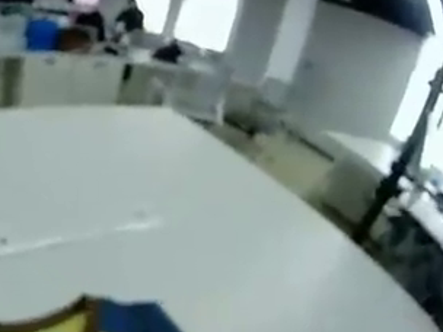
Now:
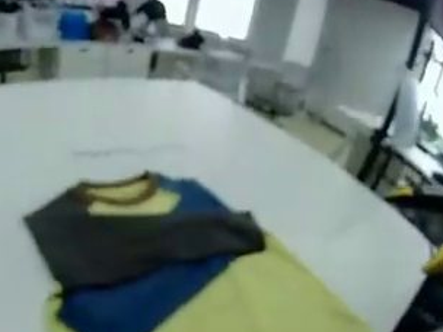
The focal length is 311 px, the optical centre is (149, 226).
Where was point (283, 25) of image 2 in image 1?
[266, 39]
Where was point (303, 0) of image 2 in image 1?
[289, 14]
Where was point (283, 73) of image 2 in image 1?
[263, 90]
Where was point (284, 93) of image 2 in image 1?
[264, 112]
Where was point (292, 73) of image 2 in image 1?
[272, 90]
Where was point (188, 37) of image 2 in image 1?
[165, 48]
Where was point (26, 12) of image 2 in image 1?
out of view
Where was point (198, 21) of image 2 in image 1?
[177, 30]
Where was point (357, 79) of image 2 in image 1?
[340, 97]
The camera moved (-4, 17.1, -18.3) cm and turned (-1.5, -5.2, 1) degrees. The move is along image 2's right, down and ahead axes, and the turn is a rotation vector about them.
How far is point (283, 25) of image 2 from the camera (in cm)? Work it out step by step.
In image 1: (266, 39)
Lens distortion: too large to triangulate
Depth ≈ 341.2 cm
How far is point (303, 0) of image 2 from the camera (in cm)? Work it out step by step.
In image 1: (289, 14)
Lens distortion: too large to triangulate
Depth ≈ 306.5 cm
